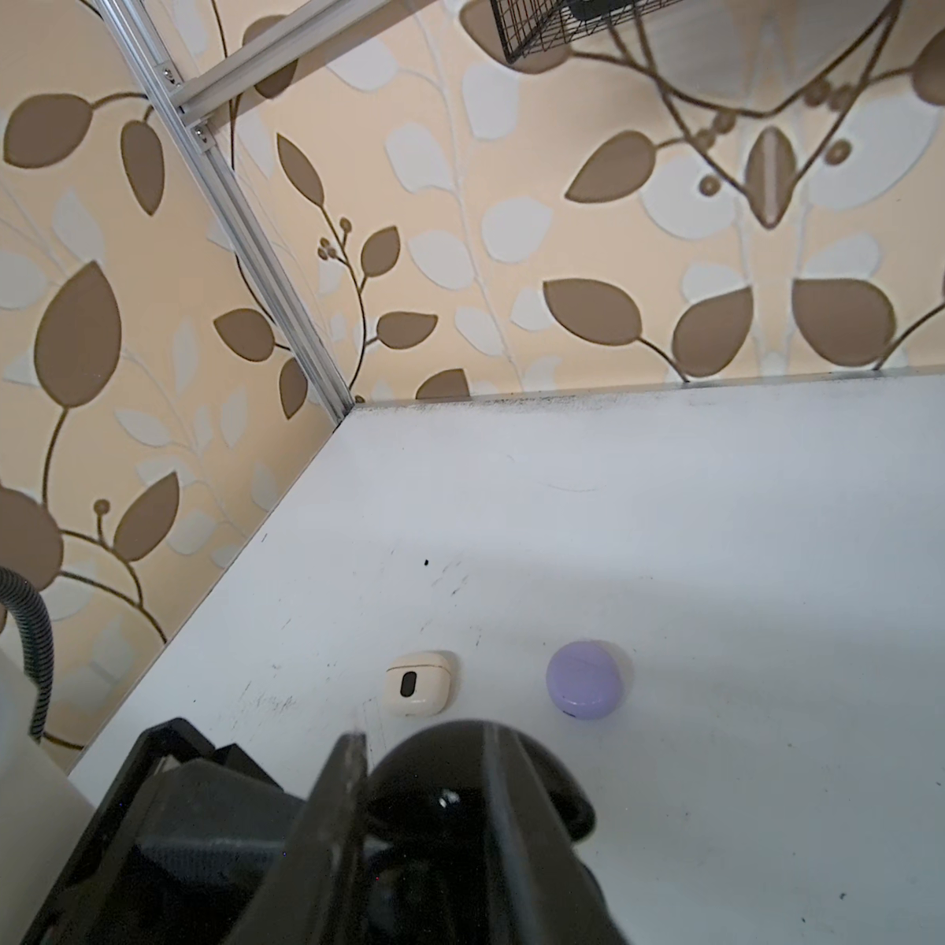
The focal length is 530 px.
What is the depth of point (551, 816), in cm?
7.4
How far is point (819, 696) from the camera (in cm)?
31.3
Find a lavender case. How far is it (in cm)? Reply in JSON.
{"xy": [588, 679], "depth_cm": 35.4}
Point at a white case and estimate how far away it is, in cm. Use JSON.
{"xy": [419, 683], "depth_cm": 40.0}
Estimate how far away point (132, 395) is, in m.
0.623
